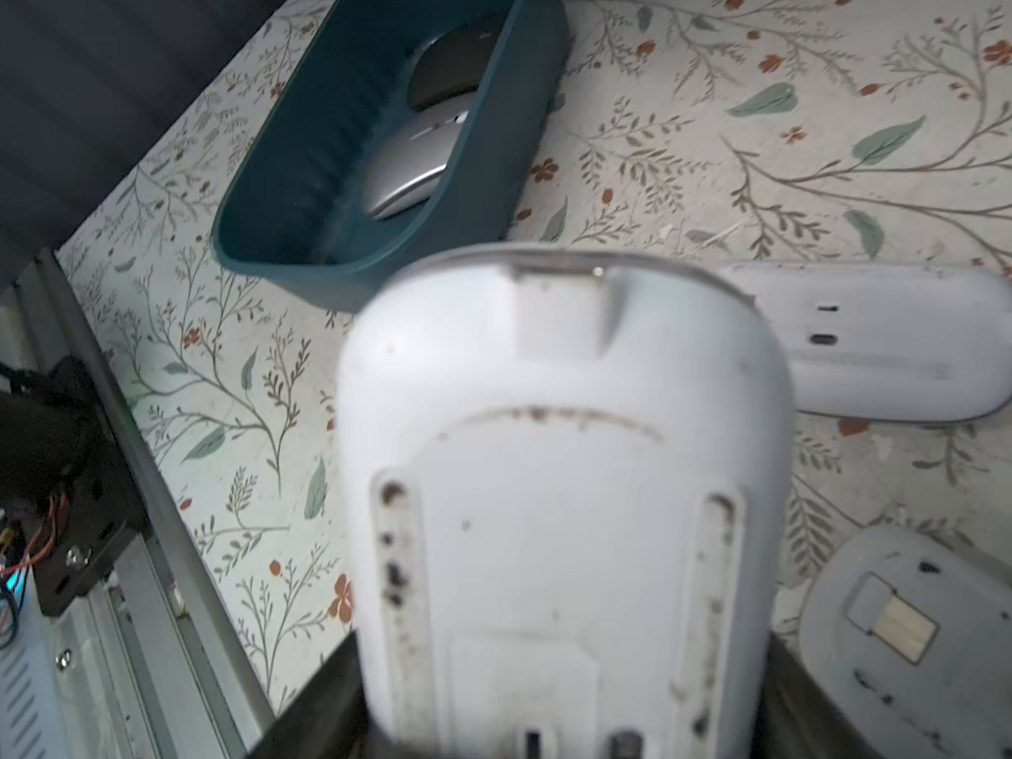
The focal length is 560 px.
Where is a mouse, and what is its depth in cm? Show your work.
Position in the image: (404, 169)
Opposite edges: (380, 219), (438, 102)
Apparent size = √((438 − 380)² + (219 − 102)²) = 131 px
Actual size ≈ 7.7 cm
Distance from the camera = focal length × actual size ÷ apparent size = 560 × 7.7 ÷ 131 = 32.9 cm
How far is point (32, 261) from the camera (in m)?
0.555
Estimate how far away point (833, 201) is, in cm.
24.0
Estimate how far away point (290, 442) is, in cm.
30.7
